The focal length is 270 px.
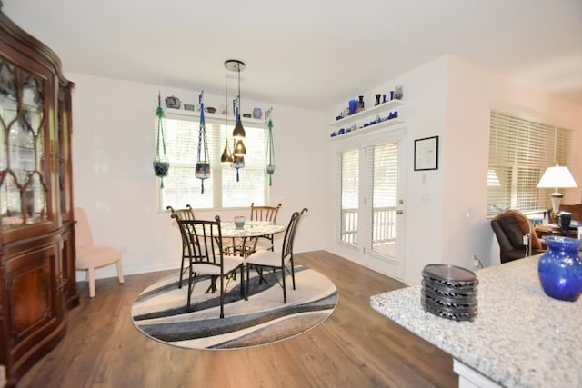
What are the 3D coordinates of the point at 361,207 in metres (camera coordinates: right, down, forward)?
(1.12, 0.22, 4.32)

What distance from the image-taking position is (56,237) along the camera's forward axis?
216cm

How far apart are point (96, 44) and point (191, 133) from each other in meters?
1.61

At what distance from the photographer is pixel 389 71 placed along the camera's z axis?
3.43m

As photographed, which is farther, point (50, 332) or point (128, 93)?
point (128, 93)

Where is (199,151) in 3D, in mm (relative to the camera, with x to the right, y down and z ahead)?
(-1384, -647, 4125)

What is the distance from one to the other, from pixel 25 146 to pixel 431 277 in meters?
2.66

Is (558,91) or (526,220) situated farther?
(558,91)

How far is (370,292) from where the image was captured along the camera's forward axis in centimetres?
323

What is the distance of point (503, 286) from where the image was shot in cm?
128

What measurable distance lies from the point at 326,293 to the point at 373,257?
127 centimetres

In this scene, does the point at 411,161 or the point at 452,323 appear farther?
the point at 411,161

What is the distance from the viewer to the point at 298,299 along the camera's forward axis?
296 centimetres

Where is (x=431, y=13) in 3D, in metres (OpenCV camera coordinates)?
(1.17, -1.51, 2.27)

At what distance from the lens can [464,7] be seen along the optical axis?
2203mm

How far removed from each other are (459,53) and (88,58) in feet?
13.6

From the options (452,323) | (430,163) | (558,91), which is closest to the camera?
(452,323)

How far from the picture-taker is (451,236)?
3.21 m

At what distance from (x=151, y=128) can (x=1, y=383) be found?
312cm

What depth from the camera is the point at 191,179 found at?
4.21m

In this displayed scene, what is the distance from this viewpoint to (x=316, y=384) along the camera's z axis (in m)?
1.76

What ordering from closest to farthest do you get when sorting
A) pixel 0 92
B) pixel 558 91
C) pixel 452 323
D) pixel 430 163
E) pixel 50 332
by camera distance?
pixel 452 323
pixel 0 92
pixel 50 332
pixel 430 163
pixel 558 91

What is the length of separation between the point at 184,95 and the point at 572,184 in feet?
17.8
